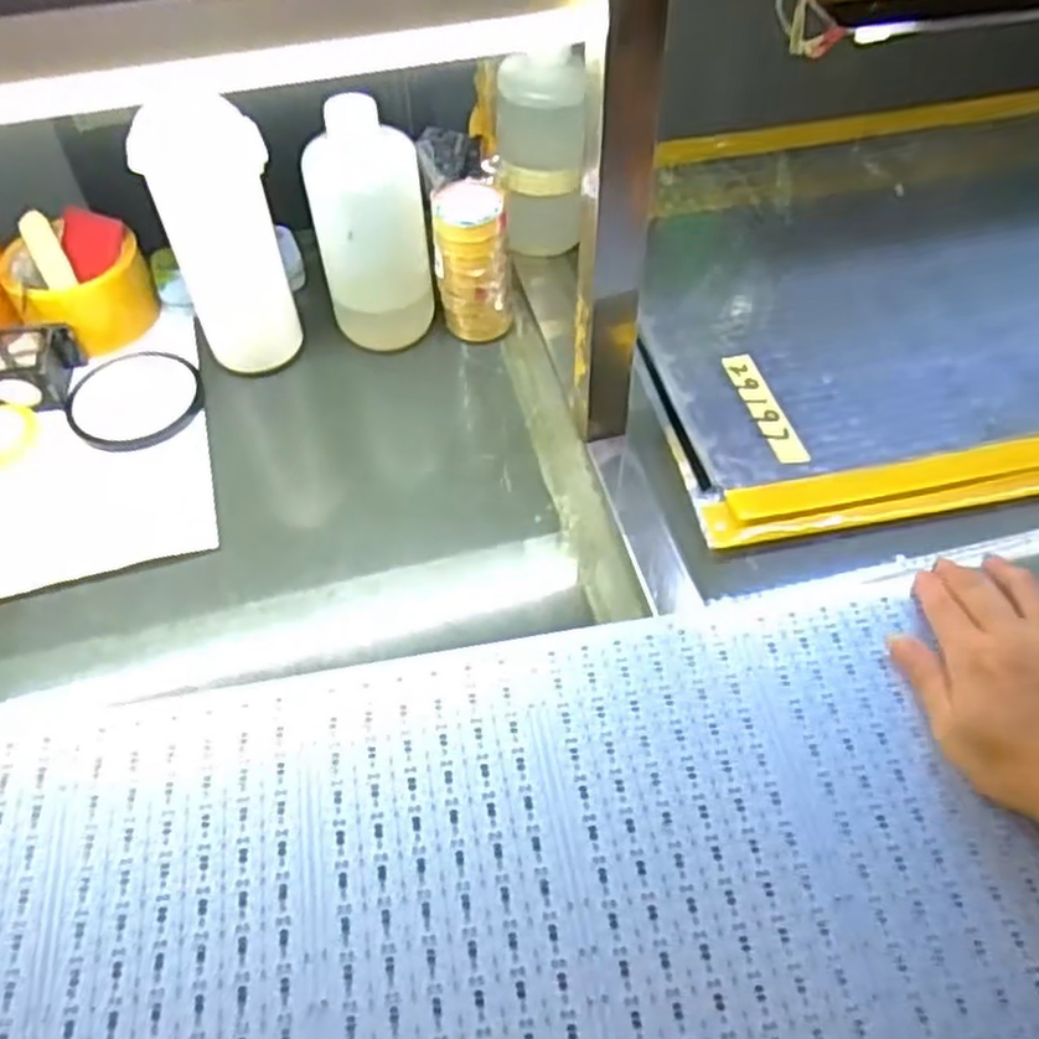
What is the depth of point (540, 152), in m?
0.650
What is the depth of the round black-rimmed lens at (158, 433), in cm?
63.9
